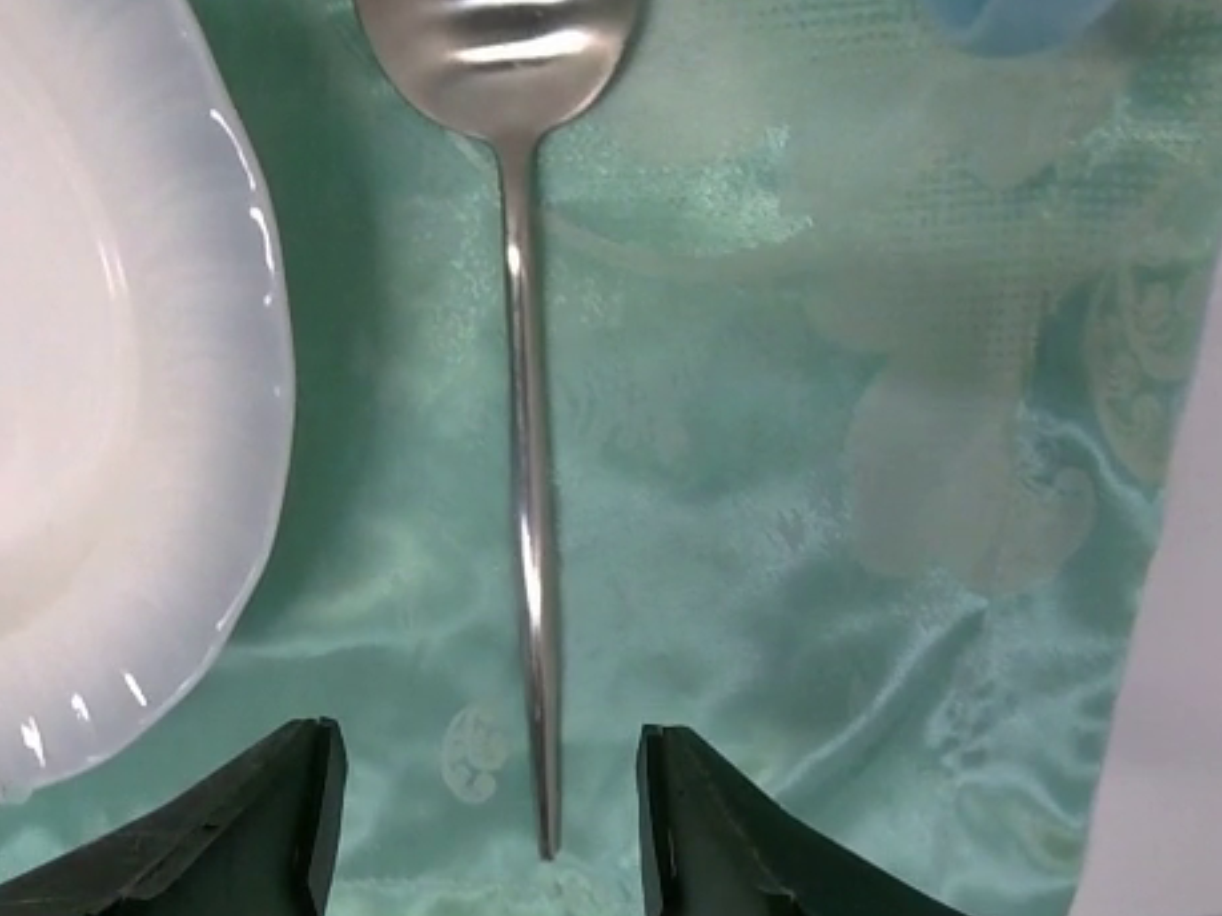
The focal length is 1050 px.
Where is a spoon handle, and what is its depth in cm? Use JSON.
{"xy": [536, 501], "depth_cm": 22.1}
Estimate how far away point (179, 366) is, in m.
0.187
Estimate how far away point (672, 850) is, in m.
0.131
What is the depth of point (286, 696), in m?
0.246
